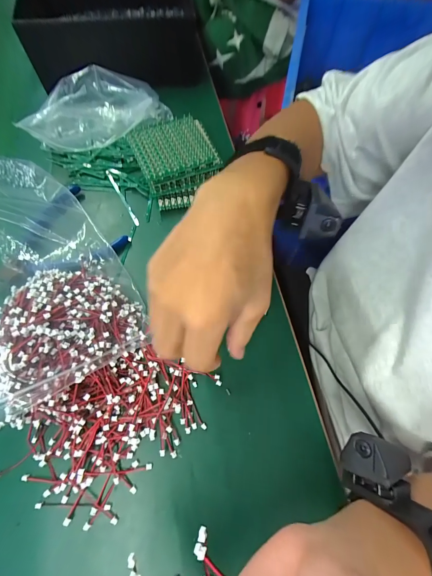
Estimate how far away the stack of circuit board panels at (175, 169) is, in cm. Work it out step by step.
Edge pixels: (148, 124), (186, 208)
Real size ≈ 11.4 cm
Size in pixels = √((186 - 148)² + (208 - 124)²) = 92 px
Focal length ≈ 270 px
Depth = focal length · real size / size in pixels = 270 · 11.4 / 92 = 33.5 cm
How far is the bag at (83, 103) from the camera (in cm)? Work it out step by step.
Edge pixels: (30, 134), (148, 84)
Real size ≈ 16.4 cm
Size in pixels = √((148 - 30)² + (134 - 84)²) = 128 px
Depth = focal length · real size / size in pixels = 270 · 16.4 / 128 = 34.6 cm
